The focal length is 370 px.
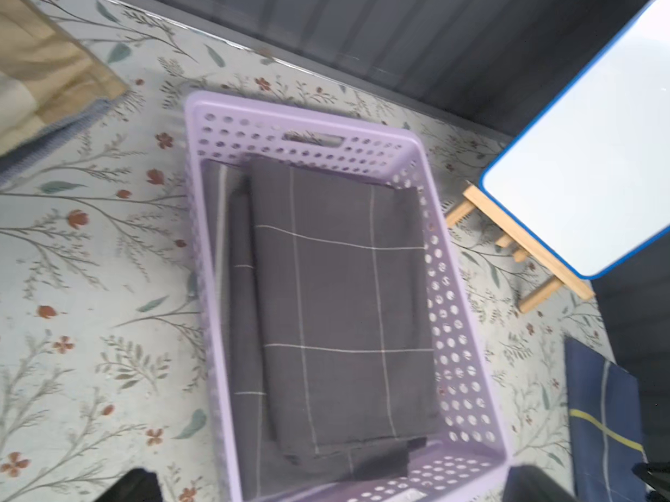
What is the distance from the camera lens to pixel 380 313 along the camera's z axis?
35.3 cm

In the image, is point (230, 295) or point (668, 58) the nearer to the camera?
point (230, 295)

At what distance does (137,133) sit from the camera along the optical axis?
0.352 metres

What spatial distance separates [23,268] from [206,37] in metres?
0.305

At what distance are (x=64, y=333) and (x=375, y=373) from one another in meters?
0.253

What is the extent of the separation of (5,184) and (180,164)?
13.5 centimetres

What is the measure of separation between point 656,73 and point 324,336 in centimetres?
39.6

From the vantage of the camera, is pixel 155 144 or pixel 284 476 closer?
pixel 284 476

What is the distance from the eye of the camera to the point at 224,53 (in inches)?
17.30

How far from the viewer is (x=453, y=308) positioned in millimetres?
377

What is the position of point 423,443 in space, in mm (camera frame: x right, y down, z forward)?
(86, 178, 348)

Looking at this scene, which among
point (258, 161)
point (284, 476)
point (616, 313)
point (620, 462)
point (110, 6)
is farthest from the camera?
point (616, 313)

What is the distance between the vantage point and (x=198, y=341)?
30.8 cm

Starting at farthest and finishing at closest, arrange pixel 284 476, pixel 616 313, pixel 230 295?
pixel 616 313 → pixel 230 295 → pixel 284 476

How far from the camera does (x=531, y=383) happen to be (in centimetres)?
49.2

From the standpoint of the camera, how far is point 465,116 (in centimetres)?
67.3

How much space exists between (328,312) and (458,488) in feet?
0.560

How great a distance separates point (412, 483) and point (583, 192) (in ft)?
1.169

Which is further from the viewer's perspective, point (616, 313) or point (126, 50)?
point (616, 313)

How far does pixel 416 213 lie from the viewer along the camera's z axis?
398 millimetres

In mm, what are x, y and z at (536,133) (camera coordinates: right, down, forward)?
(218, -118, 411)

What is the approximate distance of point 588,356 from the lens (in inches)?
21.75

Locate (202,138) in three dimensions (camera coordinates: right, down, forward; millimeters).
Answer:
(-120, -93, 332)
